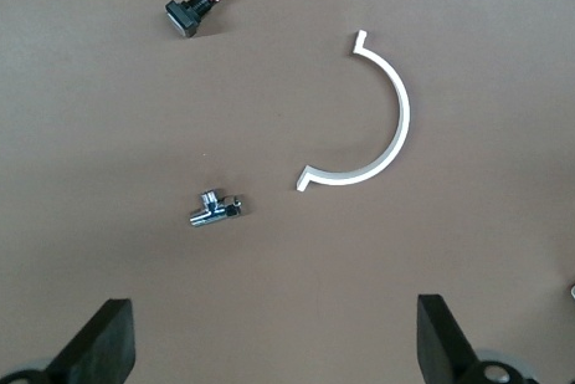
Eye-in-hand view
required lateral move for the white curved strip at [313, 175] ... right
the white curved strip at [313, 175] camera range (m) ... 0.55
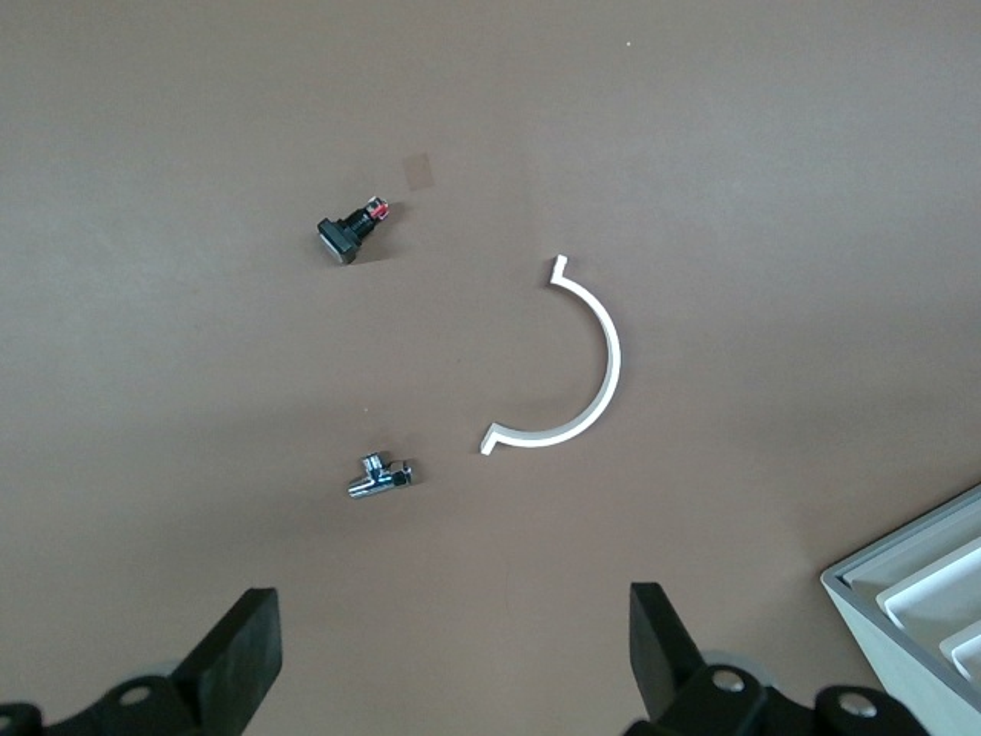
required lateral move for the white curved strip at [498, 433] ... right
the white curved strip at [498, 433] camera range (m) ... 0.55
